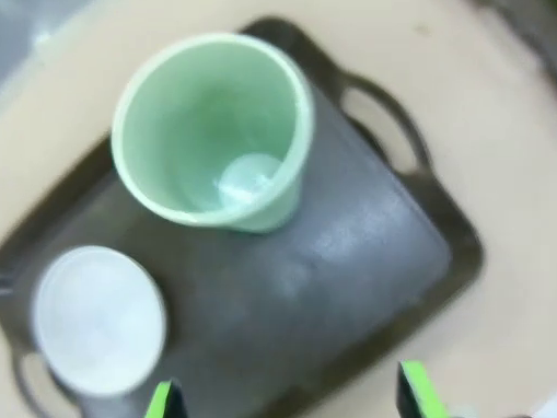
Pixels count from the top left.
Operator: The spot at column 544, row 151 or the spot at column 108, row 326, farther from camera?
Robot: The spot at column 544, row 151
Operator: In this image, is the spot at column 125, row 235 over 20cm away from the camera? Answer yes or no.
Robot: Yes
Operator: I want to know how far the spot at column 238, row 273 is from the camera. (in centimeters) Round it.
Robot: 31cm
Operator: What depth would a depth sensor at the camera report for the spot at column 416, row 329 (centimeters)? Round it.
Robot: 31cm
Operator: Let me know the depth of the spot at column 146, row 263. (in centimeters) Round it.
Robot: 31cm
